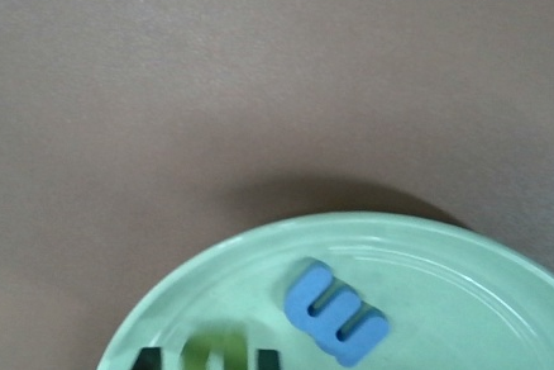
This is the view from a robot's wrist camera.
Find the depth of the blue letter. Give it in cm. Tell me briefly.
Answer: 17.8 centimetres.
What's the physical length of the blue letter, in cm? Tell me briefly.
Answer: Roughly 3.7 centimetres at its longest.
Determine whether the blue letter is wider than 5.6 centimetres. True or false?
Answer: false
